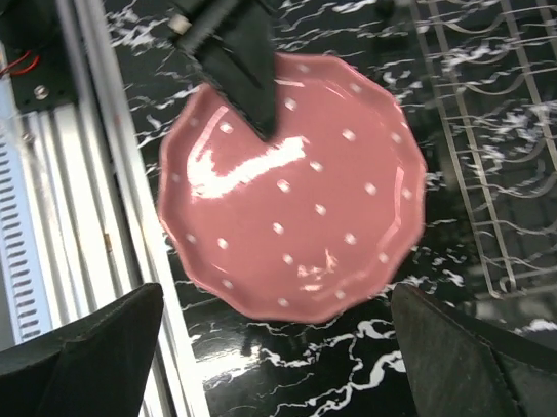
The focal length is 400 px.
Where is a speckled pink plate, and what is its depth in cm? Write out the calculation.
Location: (293, 226)
Opposite edges: (176, 246), (409, 130)
Size in the image = sqrt((409 - 176)^2 + (246 - 130)^2) = 260 px
Actual size ≈ 19.2 cm
Distance = focal length * actual size / size in the image = 400 * 19.2 / 260 = 29.5 cm
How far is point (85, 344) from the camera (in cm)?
9.0
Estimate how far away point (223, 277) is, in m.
0.32
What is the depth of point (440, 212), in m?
0.44
